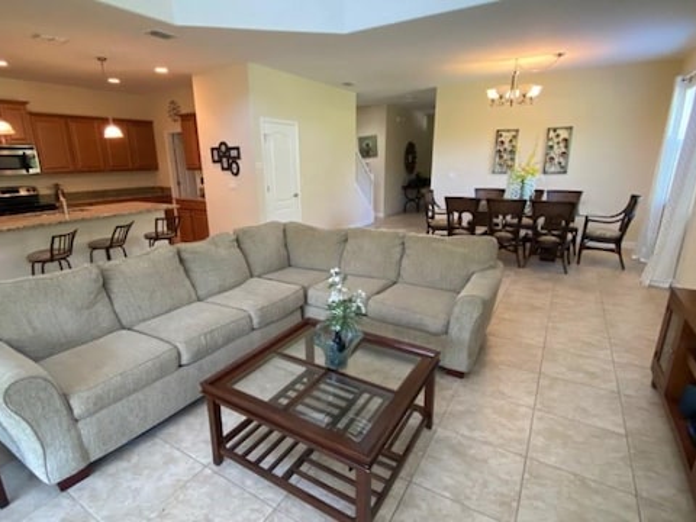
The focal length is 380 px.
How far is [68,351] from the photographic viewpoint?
6.84 ft

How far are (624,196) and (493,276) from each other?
477 centimetres

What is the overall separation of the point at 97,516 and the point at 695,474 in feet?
8.32

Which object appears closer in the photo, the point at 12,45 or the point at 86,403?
the point at 86,403

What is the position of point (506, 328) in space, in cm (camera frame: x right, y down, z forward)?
(137, 59, 345)

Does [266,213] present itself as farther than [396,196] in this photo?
No

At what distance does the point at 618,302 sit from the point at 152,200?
24.4 feet

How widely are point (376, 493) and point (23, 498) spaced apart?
63.4 inches

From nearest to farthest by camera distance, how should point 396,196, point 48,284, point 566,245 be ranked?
point 48,284, point 566,245, point 396,196

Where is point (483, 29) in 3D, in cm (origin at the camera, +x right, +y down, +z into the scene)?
(134, -232, 394)

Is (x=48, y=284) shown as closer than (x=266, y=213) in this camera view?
Yes

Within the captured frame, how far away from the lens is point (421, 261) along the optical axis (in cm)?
324

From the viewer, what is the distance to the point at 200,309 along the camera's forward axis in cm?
261

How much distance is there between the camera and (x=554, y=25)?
3.92 meters

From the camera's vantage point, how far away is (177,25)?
3477mm

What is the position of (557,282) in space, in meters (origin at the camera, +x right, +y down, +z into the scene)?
(2.46, 0.25, 4.71)

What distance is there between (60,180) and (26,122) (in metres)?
1.01

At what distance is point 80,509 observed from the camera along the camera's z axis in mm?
1624

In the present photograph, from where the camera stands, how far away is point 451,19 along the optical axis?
3.58 m

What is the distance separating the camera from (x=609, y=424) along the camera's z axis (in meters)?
2.26

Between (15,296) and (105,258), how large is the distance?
3129mm

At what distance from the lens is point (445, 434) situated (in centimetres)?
213

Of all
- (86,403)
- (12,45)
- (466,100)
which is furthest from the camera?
(466,100)
